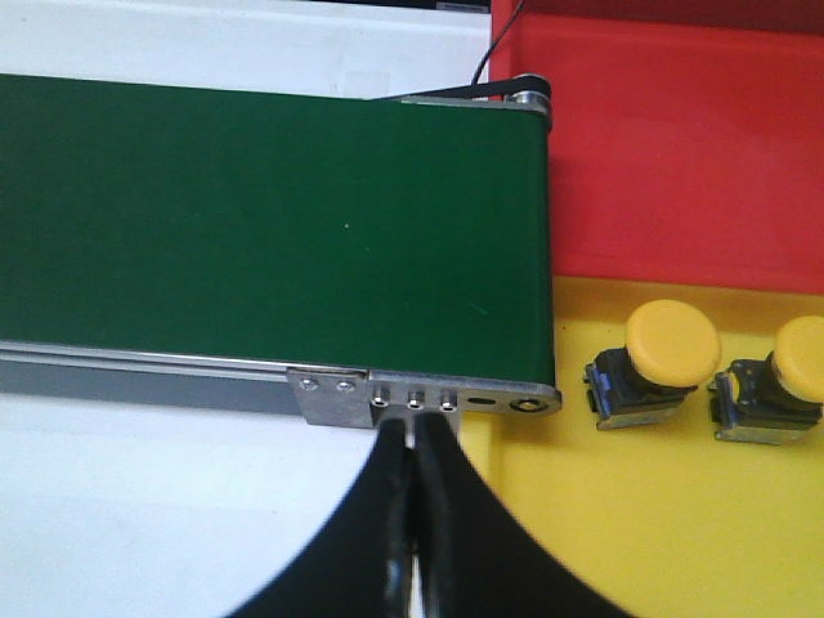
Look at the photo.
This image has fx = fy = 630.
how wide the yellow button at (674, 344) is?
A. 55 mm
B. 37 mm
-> B
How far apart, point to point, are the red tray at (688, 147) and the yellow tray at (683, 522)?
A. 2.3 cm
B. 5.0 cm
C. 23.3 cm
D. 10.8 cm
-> C
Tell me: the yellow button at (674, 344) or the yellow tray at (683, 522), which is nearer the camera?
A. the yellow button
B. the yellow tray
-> A
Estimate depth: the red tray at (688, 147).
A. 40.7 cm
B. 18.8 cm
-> A
